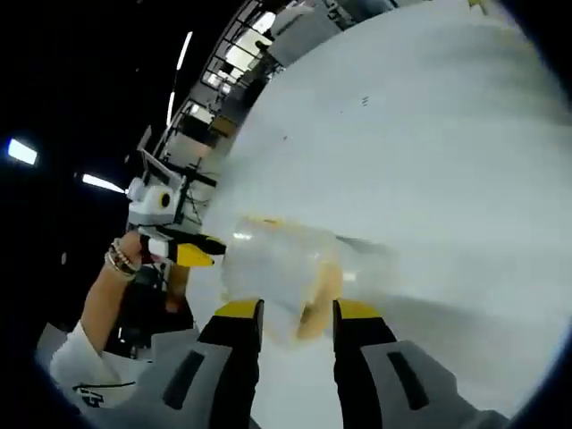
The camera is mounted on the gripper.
Query: Need depth of the table seen at (x=429, y=134) from the camera.
Result: 0.163 meters
Query: What's the spatial distance between the spot at (x=206, y=99) and the table seen at (x=429, y=134)?
Result: 6.782 meters
Query: Need depth of the spot at (x=351, y=250) from the camera.
Result: 0.203 meters
Query: From the spot at (x=387, y=120), how far is the spot at (x=366, y=85)?
Result: 0.121 meters
